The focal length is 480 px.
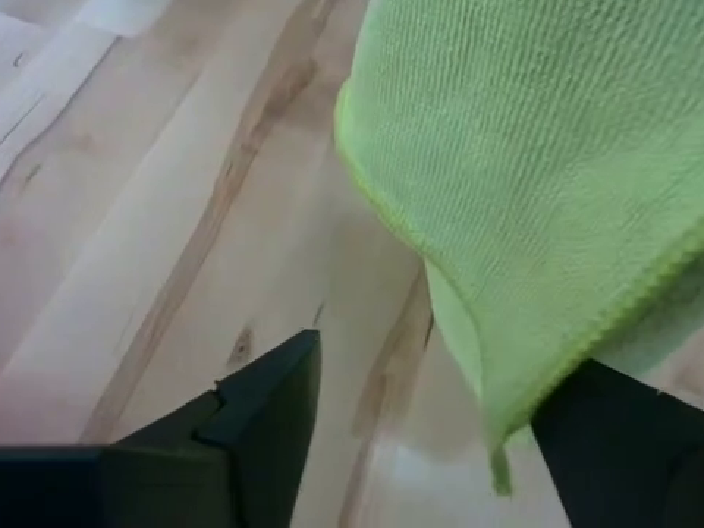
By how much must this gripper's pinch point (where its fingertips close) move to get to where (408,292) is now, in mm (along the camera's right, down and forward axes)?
(12, -6, 129)

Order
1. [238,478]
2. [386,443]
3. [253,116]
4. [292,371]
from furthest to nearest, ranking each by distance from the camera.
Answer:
[253,116] > [386,443] > [292,371] > [238,478]

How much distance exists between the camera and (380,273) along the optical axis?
0.791ft

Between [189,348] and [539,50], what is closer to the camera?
[539,50]

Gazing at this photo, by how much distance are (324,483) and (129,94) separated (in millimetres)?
230

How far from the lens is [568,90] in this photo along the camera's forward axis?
0.070 meters

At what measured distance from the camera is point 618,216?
0.072 meters

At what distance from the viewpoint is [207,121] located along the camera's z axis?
0.270 meters

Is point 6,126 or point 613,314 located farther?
point 6,126

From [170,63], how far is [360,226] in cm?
15.0

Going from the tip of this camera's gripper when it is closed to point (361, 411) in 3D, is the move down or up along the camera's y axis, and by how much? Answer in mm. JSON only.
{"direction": "down", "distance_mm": 47}

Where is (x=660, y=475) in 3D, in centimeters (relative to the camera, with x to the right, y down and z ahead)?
(4.0, 2.7, 5.8)

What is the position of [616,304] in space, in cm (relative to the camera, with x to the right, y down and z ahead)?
(4.2, 0.6, 7.3)

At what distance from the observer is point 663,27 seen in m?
0.059

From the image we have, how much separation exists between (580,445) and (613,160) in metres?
0.047

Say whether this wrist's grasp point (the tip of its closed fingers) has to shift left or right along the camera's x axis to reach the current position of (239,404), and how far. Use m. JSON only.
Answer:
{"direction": "left", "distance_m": 0.033}

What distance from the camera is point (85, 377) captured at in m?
0.210

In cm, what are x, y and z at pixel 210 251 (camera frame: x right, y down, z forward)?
(-7.0, -0.6, 23.9)

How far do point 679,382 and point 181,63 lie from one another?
1.074 feet

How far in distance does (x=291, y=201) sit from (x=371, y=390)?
0.349 ft

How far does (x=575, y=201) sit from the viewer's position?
0.077 metres

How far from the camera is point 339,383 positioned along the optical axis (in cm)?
21.8

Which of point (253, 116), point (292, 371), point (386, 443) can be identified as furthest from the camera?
point (253, 116)

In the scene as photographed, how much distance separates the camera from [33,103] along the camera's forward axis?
0.264 meters

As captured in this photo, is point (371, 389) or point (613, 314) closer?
point (613, 314)

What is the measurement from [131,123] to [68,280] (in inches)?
3.65

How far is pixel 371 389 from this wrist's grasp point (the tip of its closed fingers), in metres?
0.116
